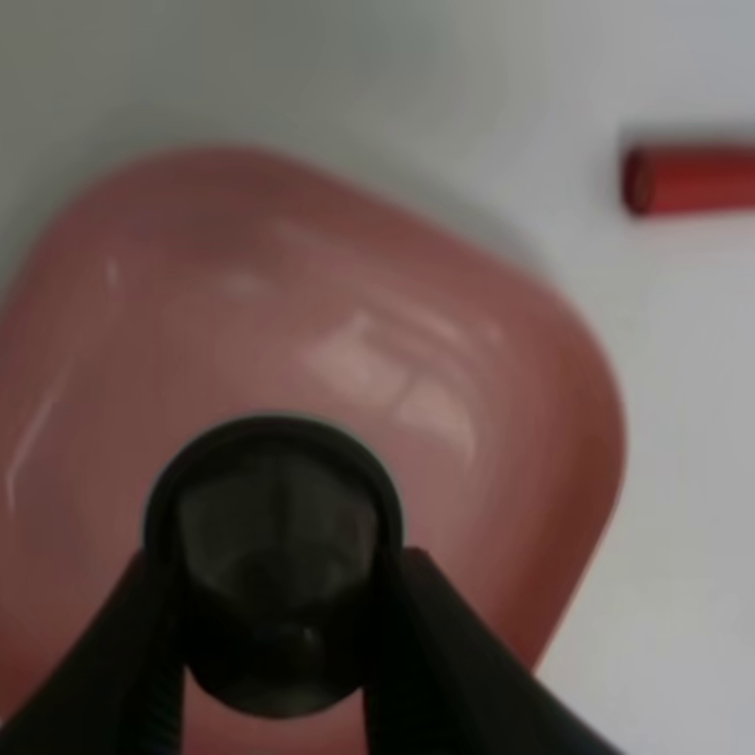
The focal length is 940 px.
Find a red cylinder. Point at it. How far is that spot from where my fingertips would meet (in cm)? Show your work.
Where the fingertips would meet: pixel (286, 626), depth ≈ 12.0 cm
Red cylinder: pixel (691, 176), depth ≈ 20.3 cm
Forward = object depth - fingertip depth = 20.3 - 12.0 = 8.3 cm
Right of the fingertips ≈ 8.9 cm
Down from the fingertips ≈ -7.5 cm
Total distance = sqrt(forward^2 + right^2 + down^2) = sqrt(8.3^2 + 8.9^2 + (-7.5)^2) = 14.3 cm
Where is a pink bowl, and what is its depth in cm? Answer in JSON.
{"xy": [222, 313], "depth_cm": 20.6}
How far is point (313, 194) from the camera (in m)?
0.205
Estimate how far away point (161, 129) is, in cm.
20.3
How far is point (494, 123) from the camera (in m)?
0.206
